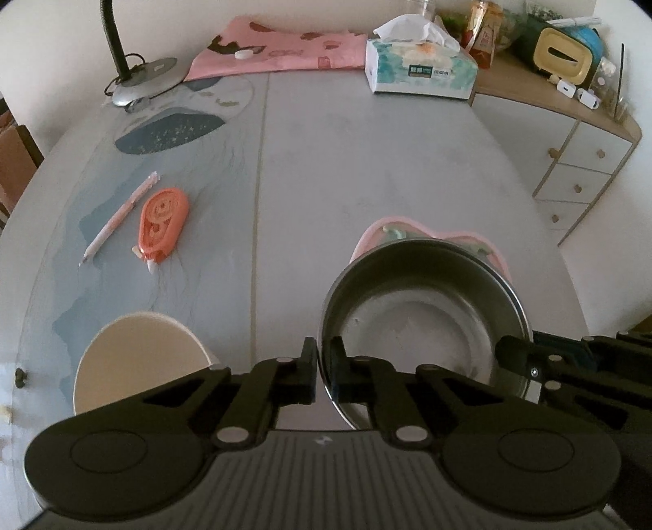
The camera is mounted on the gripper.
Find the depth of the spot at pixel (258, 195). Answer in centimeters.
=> It's roughly 29.6 centimeters from the lens.
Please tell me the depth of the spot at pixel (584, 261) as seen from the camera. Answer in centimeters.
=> Maybe 74.7 centimeters.
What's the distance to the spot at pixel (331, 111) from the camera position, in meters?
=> Looks like 0.374 meters.
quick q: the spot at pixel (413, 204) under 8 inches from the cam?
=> No.
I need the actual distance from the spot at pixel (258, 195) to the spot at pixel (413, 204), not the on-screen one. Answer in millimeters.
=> Around 154 millimeters, point to point.
